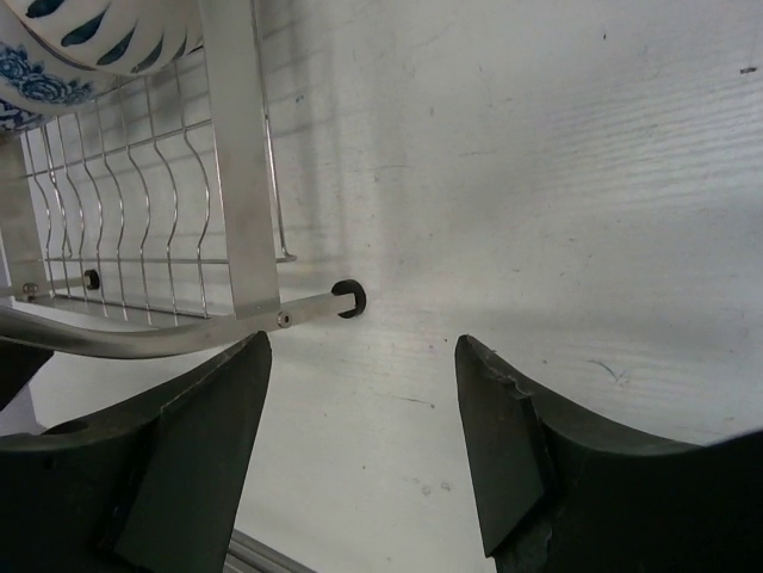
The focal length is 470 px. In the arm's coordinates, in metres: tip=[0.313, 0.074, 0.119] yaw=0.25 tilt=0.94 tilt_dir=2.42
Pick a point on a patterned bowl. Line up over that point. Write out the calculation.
Patterned bowl: pixel (109, 36)
Going straight down, the gripper lands at: (498, 302)
Offset right in the image: about -0.150 m
Offset up in the image: about 0.123 m
Image right, in the arm's axes = (cos(yaw), sin(yaw)) = (cos(0.25), sin(0.25)) = (0.969, 0.247)
Image up, in the arm's axes = (-sin(yaw), cos(yaw)) = (-0.247, 0.969)
Move = offset right * image right + offset up * image up = -0.150 * (0.969, 0.247) + 0.123 * (-0.247, 0.969) = (-0.176, 0.082) m
Goal = tip + move = (0.313, 0.074) + (-0.176, 0.082) = (0.137, 0.156) m
Length of the move = sqrt((-0.176)^2 + 0.082^2) = 0.194 m
Already lined up (within 0.02 m)? 0.194 >= 0.02, so no
